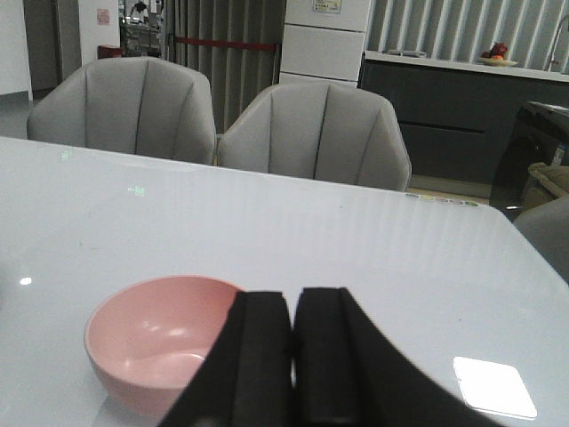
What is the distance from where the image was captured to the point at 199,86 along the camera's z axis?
1179 mm

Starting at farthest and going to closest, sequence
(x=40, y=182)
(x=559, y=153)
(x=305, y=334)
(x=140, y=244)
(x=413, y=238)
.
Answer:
(x=559, y=153), (x=40, y=182), (x=413, y=238), (x=140, y=244), (x=305, y=334)

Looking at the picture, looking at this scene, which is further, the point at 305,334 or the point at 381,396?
the point at 305,334

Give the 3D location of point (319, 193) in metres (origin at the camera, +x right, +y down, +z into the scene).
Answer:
(0.071, -0.018, 0.825)

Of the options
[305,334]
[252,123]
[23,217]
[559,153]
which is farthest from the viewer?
[559,153]

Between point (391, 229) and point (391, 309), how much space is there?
8.85 inches

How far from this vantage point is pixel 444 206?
826 mm

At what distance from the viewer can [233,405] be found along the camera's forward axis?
2.85 inches

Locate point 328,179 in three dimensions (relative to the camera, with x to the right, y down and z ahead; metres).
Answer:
(0.126, -0.065, 1.178)

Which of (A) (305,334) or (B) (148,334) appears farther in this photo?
(B) (148,334)

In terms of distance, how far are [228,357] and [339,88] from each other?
1163 mm

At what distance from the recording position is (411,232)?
702 mm

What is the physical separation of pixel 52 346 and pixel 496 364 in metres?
0.411

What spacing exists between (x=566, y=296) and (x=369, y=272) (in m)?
0.255

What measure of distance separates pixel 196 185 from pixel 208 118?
0.380m

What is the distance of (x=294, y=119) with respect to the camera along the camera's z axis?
3.850 ft

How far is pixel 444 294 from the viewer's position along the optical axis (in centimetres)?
54.1

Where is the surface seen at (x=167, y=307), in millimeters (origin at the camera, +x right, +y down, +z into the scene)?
(-99, 90, 382)

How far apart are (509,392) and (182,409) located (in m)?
0.414

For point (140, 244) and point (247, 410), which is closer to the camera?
point (247, 410)

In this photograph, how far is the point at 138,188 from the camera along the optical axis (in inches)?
29.73

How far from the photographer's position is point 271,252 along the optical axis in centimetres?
58.9

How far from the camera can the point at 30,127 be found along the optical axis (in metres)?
1.105
